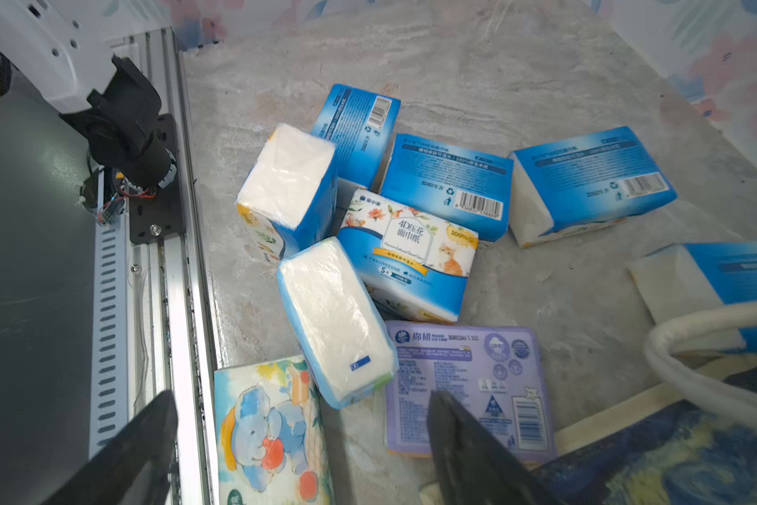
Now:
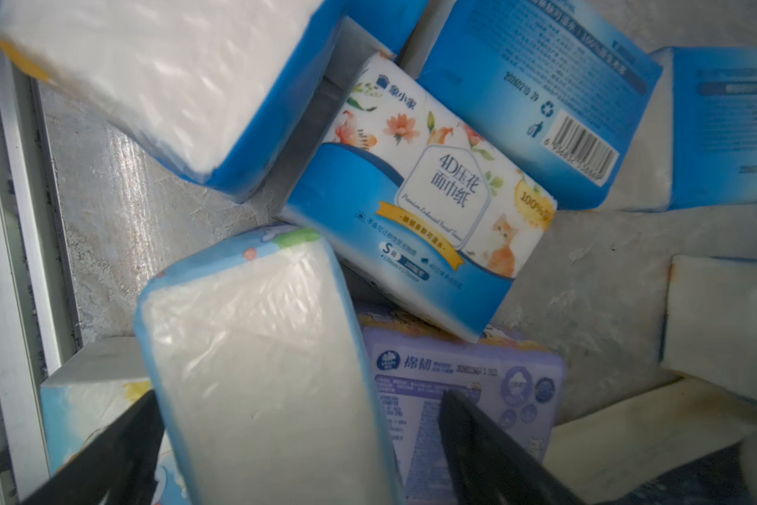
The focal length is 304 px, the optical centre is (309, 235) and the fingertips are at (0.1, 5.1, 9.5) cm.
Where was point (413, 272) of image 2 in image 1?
[401, 280]
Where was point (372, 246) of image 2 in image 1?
[375, 270]
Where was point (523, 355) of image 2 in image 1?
[497, 328]
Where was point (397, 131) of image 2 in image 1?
[374, 216]
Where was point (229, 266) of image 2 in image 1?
[306, 252]
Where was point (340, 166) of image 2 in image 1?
[350, 236]
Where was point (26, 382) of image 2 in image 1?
[191, 391]
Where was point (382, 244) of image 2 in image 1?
[380, 268]
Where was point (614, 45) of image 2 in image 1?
[476, 158]
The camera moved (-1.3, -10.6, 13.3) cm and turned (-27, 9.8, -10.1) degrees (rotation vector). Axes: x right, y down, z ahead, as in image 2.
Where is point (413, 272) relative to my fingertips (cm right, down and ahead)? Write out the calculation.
Match in image 1: (401, 280)
Lens distortion: small
With the camera's turn undone = (401, 280) rotated by (27, -9.8, 10.1) degrees = (352, 145)
Parallax in y = 145 - 272 = -127 px
Pixels from centre = 145 - 235 = -90 px
Depth = (focal length × move down - pixels from centre × move ahead) / parallax = (304 × (-10.6) - (-90) × 13.3) / (-127) = (-3222.4 - (-1197)) / (-127) = -2025.4 / (-127) = 15.9 cm
Right of the camera = (x - centre x) × depth / focal length = (413 - 309) × 15.9 / 304 = 5.4 cm
Down from the camera = (y - centre y) × depth / focal length = (272 - 235) × 15.9 / 304 = 1.9 cm
Offset = (right, down, depth) - fingertips = (5.4, 1.9, 15.9) - (0.1, 5.1, 9.5) = (5.3, -3.2, 6.4) cm
Would closing now pinch that exact spot? no
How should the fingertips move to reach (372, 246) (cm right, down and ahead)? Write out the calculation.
Match in image 1: (375, 270)
Lens distortion: small
With the camera's turn undone = (375, 270) rotated by (27, -9.8, 10.1) degrees = (329, 130)
Parallax in y = 130 - 246 = -116 px
Pixels from centre = 130 - 235 = -105 px
Depth = (focal length × move down - pixels from centre × move ahead) / parallax = (304 × (-10.6) - (-105) × 13.3) / (-116) = (-3222.4 - (-1396.5)) / (-116) = -1825.9 / (-116) = 15.7 cm
Right of the camera = (x - centre x) × depth / focal length = (372 - 309) × 15.7 / 304 = 3.3 cm
Down from the camera = (y - centre y) × depth / focal length = (246 - 235) × 15.7 / 304 = 0.6 cm
Offset = (right, down, depth) - fingertips = (3.3, 0.6, 15.7) - (0.1, 5.1, 9.5) = (3.2, -4.5, 6.2) cm
Would closing now pinch that exact spot? no
